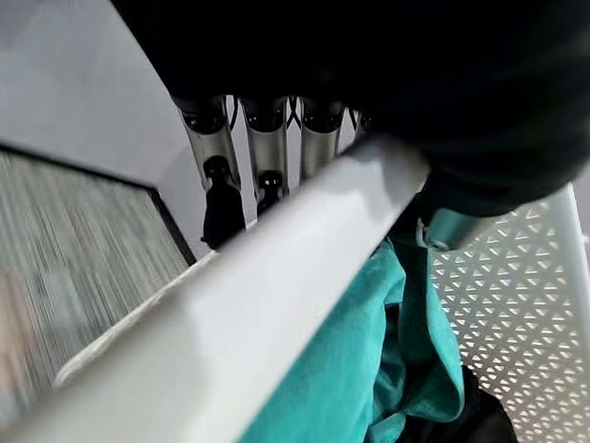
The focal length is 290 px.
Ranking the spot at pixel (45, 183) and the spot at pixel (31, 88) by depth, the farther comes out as the spot at pixel (45, 183).
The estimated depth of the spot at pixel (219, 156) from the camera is 120 millimetres.
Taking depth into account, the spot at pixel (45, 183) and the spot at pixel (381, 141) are 1369 millimetres apart.
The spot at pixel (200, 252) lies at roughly 1227 millimetres from the camera.
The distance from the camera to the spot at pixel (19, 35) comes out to 816 millimetres.
